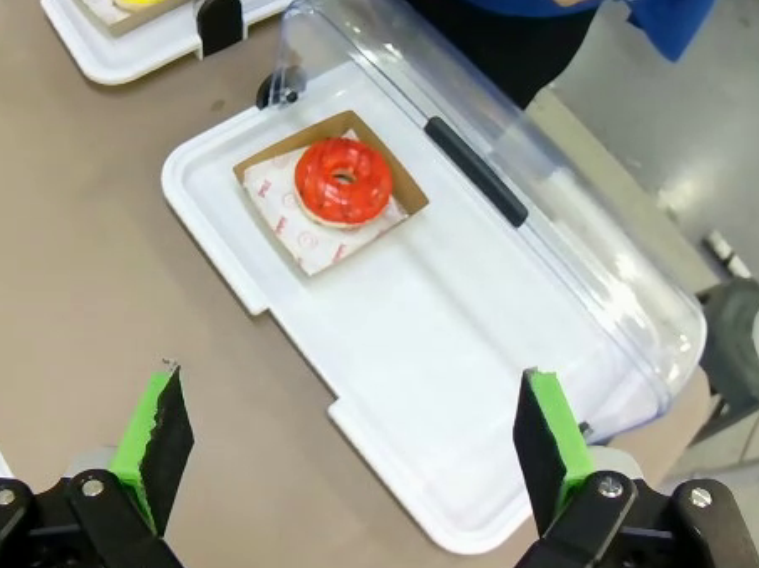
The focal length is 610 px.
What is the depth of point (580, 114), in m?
1.961
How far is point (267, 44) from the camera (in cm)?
67.7
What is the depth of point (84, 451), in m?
0.449
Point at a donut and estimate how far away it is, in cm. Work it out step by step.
Location: (344, 183)
Opposite edges: (295, 182), (392, 182)
Apparent size = 392 − 295 = 97 px
Physical size ≈ 9.1 cm
Distance = focal length × physical size ÷ apparent size = 610 × 9.1 ÷ 97 = 57.2 cm
